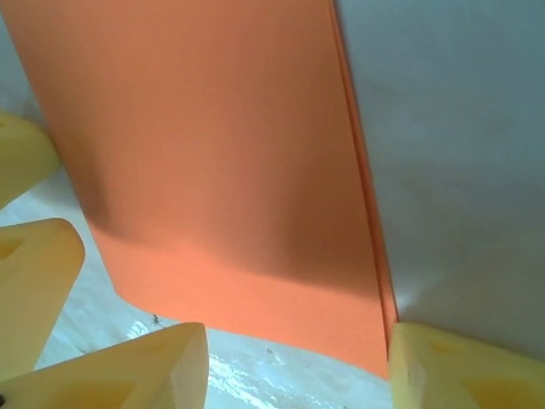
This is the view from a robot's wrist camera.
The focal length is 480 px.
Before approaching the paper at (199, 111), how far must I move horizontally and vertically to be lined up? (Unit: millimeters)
left by 20 and up by 40
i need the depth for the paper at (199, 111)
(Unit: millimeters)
96
